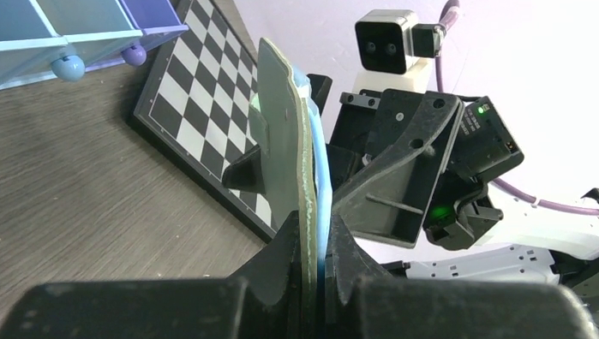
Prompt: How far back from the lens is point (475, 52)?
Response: 687mm.

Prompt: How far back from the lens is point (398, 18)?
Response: 261mm.

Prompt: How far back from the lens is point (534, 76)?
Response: 686mm.

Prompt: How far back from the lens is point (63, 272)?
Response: 246mm.

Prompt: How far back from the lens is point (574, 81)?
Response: 676mm.

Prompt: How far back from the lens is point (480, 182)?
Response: 329mm.

